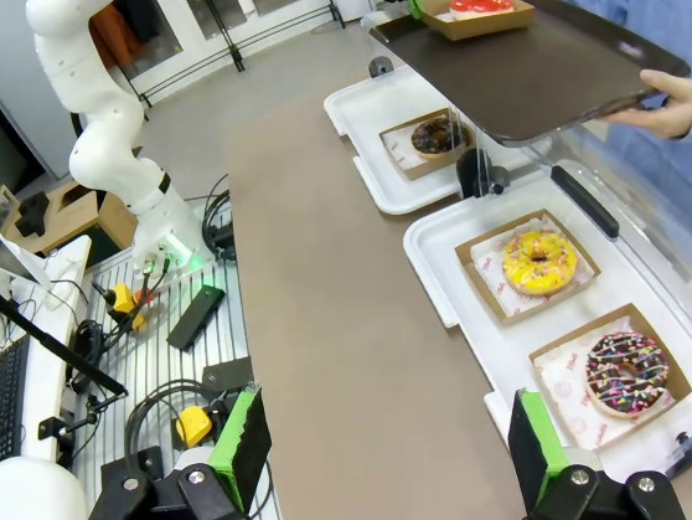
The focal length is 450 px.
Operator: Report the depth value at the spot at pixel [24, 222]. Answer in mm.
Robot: 2412 millimeters from the camera.
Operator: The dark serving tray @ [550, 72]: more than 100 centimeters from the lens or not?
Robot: no
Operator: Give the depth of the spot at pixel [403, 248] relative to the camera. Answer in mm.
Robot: Estimated at 644 millimeters.
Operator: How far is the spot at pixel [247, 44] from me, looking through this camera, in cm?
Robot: 385.8 centimeters from the camera.
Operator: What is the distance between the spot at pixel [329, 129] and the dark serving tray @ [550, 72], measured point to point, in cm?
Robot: The distance is about 54.1 centimeters.
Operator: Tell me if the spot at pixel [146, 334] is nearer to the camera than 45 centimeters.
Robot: no
